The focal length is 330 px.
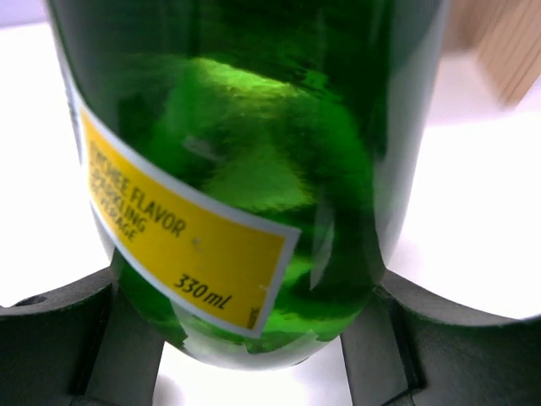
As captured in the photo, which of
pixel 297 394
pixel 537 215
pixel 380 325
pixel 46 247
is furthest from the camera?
pixel 46 247

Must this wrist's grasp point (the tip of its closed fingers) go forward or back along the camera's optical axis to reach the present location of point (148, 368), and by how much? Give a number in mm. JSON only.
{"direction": "back", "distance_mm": 45}

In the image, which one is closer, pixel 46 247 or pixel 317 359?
pixel 317 359

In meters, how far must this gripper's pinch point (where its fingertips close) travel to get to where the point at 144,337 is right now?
0.062

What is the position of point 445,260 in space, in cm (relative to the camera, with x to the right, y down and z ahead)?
(14.5, 4.5, 27.1)

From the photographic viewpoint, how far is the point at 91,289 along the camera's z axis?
0.085 m

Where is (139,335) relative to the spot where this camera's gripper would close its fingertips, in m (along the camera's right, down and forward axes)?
(-0.033, 0.021, -0.051)

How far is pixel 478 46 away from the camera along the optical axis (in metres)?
0.364

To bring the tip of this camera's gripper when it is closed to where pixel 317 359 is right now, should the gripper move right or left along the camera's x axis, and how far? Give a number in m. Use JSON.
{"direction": "right", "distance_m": 0.041}

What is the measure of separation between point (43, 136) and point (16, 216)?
0.363 feet

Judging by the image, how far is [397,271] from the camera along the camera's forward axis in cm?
27.1

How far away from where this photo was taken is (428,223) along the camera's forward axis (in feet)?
0.948

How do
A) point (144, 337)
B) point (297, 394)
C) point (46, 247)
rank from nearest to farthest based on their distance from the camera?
point (144, 337) < point (297, 394) < point (46, 247)

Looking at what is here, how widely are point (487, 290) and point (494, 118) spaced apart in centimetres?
19.1

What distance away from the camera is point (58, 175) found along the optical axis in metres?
0.358

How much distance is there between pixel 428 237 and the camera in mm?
283

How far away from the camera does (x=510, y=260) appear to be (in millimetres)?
266

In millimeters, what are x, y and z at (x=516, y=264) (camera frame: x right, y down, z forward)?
(200, 48, 264)

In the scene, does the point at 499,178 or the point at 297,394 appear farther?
the point at 499,178

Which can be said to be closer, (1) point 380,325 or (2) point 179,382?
(1) point 380,325

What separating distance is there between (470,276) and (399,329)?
0.789 feet

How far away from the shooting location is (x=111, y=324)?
0.079m

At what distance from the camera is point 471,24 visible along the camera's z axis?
373mm

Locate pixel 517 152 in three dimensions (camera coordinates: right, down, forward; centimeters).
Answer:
(24.2, -5.1, 31.9)

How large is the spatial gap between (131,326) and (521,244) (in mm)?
307

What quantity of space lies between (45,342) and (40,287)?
293mm
